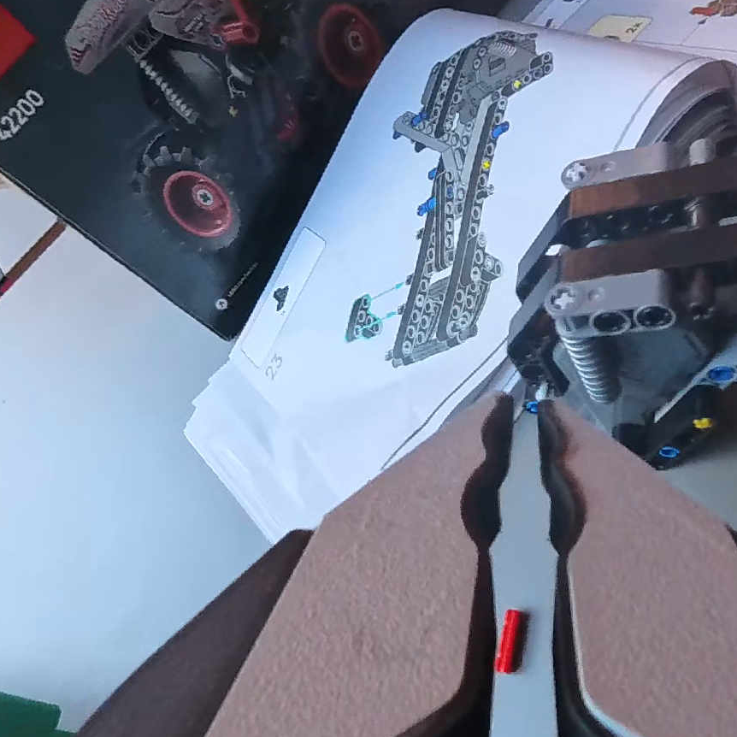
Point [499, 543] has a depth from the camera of 0.179 m.
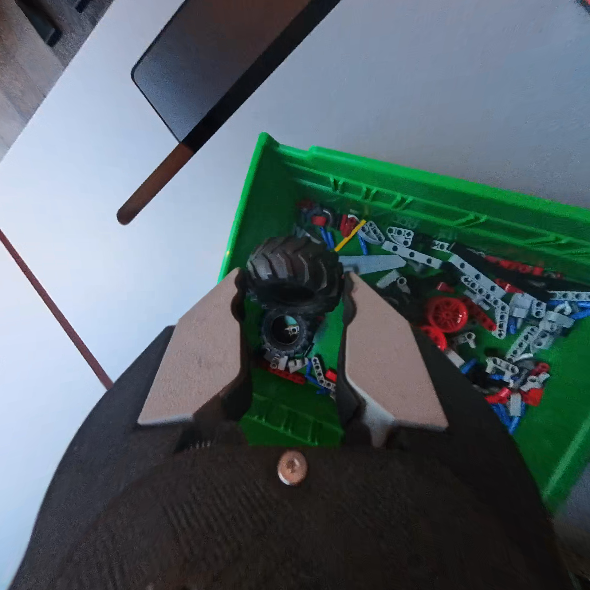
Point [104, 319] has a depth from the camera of 0.317 m.
